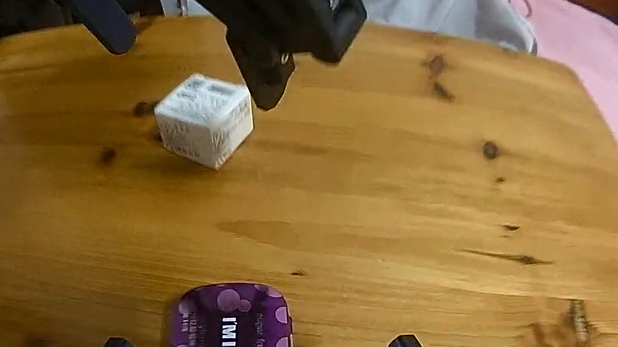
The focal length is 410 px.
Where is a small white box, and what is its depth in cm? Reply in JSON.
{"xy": [204, 119], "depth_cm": 21.1}
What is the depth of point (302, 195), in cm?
21.3
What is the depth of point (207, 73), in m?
0.286
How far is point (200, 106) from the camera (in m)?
0.217
